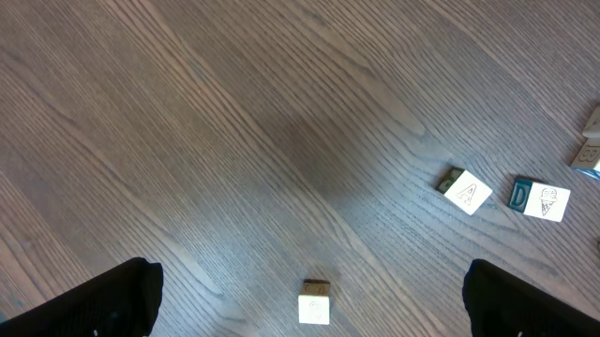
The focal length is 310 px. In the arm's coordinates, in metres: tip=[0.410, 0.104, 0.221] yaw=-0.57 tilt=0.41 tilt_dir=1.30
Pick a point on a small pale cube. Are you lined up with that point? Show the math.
Small pale cube: at (313, 299)
Where the gripper would land: (327, 187)
Error right in the image ≈ -0.011 m
Error up in the image ≈ -0.109 m
Image right, in the arm's axes = (cos(yaw), sin(yaw)) = (cos(-0.57), sin(-0.57)) = (0.842, -0.540)
Image up, in the arm's axes = (-sin(yaw), cos(yaw)) = (0.540, 0.842)
Move = error right × image right + error up × image up = -0.011 × (0.842, -0.540) + (-0.109) × (0.540, 0.842) = (-0.068, -0.086) m
Target = tip + move = (0.410, 0.104) + (-0.068, -0.086) = (0.342, 0.018) m
Distance to move = √((-0.068)² + (-0.086)²) = 0.110 m
Lined up (within 0.02 m)? 0.110 ≥ 0.02, so no
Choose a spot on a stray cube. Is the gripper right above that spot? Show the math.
Stray cube: at (461, 187)
Where the gripper would land: (327, 187)
Error right in the image ≈ 0.120 m
Error up in the image ≈ 0.007 m
Image right, in the arm's axes = (cos(yaw), sin(yaw)) = (cos(-0.57), sin(-0.57)) = (0.842, -0.540)
Image up, in the arm's axes = (-sin(yaw), cos(yaw)) = (0.540, 0.842)
Move = error right × image right + error up × image up = 0.120 × (0.842, -0.540) + 0.007 × (0.540, 0.842) = (0.105, -0.059) m
Target = tip + move = (0.410, 0.104) + (0.105, -0.059) = (0.515, 0.045) m
Distance to move = √(0.105² + (-0.059)²) = 0.120 m
Lined up (within 0.02 m)? 0.120 ≥ 0.02, so no
